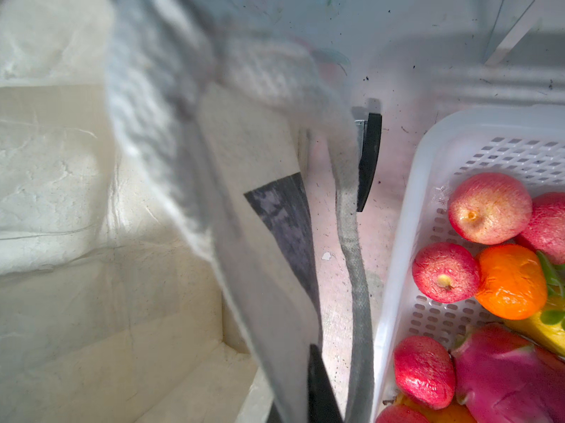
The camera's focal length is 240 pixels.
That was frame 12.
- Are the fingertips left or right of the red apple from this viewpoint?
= left
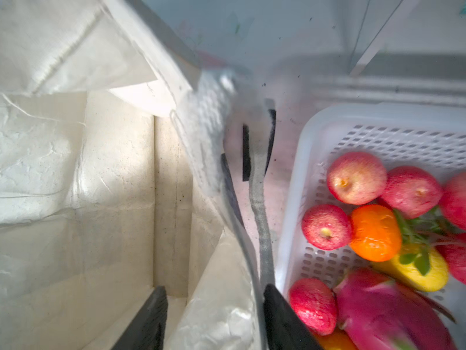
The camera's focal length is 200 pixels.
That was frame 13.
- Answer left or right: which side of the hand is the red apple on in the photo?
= right
